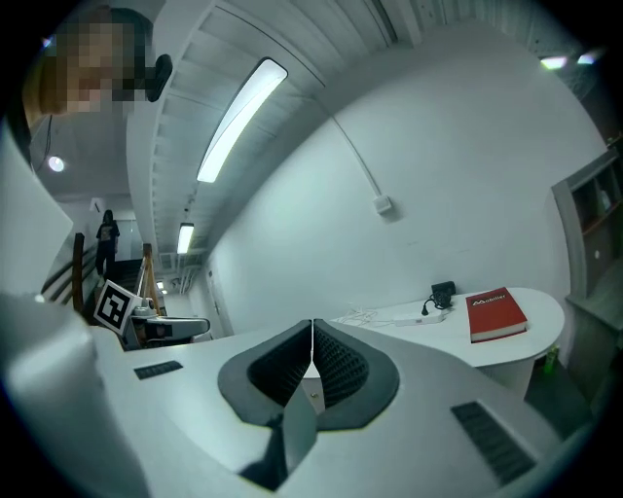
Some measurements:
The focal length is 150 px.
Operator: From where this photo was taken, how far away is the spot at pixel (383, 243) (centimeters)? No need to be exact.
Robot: 80 cm.
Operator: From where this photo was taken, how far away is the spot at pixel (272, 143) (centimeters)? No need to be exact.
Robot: 131 cm.
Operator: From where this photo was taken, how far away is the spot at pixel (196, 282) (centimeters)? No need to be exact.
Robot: 391 cm.
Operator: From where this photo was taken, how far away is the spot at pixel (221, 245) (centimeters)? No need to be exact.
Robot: 220 cm.
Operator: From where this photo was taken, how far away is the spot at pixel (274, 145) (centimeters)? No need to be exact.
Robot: 130 cm.
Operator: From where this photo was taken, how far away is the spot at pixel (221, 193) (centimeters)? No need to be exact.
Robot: 178 cm.
